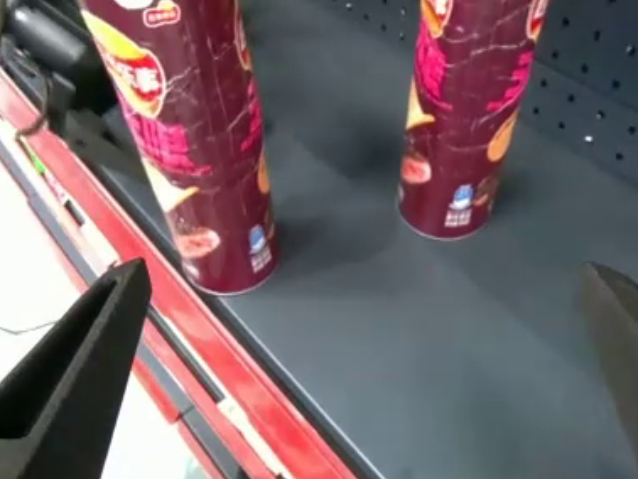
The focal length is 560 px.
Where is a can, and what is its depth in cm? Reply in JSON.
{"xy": [478, 34], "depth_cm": 25.1}
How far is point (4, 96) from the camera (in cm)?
52.6
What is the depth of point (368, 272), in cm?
35.3
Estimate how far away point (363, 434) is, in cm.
29.0
